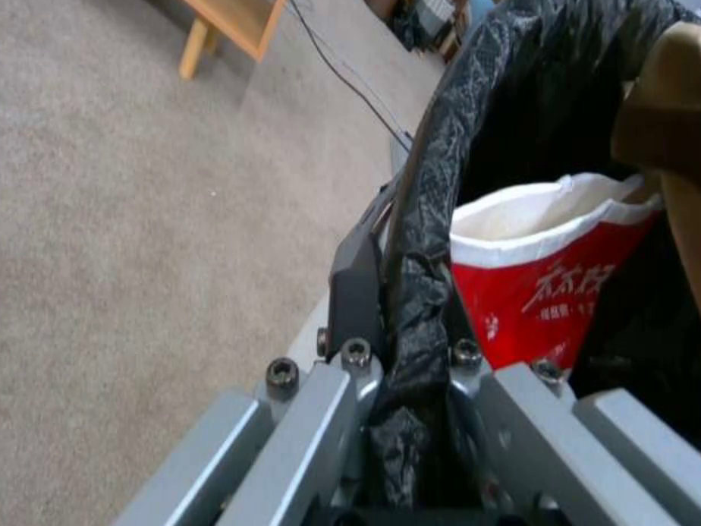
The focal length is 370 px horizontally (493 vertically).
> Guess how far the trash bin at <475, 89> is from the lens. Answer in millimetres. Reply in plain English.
The trash bin at <475, 89> is at a depth of 136 millimetres.
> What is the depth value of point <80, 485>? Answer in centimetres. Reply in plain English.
From the lens, point <80, 485> is about 43.0 centimetres away.
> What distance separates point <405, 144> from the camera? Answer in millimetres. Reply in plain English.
From the viewpoint of this photo, point <405, 144> is 1624 millimetres away.
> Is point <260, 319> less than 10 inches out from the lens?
no
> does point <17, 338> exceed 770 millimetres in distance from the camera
no
